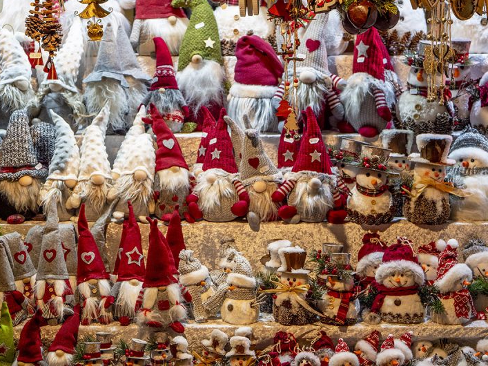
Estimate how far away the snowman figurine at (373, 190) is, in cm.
374.6
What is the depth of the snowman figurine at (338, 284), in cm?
345.1
